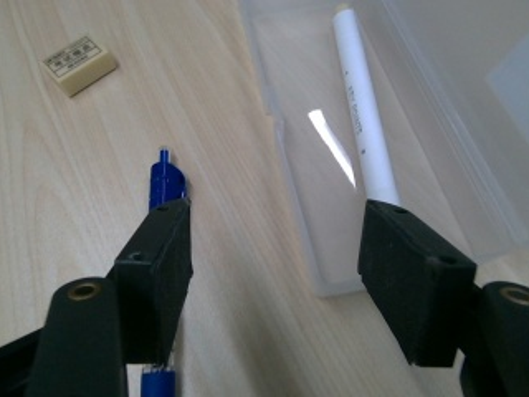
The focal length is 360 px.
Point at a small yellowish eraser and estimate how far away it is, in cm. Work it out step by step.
Location: (81, 62)
Endpoints: (54, 80), (104, 48)
Apparent span = √((104 - 54)² + (80 - 48)²) = 59 px
Physical span ≈ 3.2 cm
Depth = focal length · physical span / apparent span = 360 · 3.2 / 59 = 19.5 cm
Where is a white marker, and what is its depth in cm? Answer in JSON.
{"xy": [379, 179], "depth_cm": 14.9}
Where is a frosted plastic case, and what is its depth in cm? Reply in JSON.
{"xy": [509, 119], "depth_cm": 13.0}
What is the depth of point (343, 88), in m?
0.189
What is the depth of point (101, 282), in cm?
6.9
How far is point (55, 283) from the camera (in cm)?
15.1
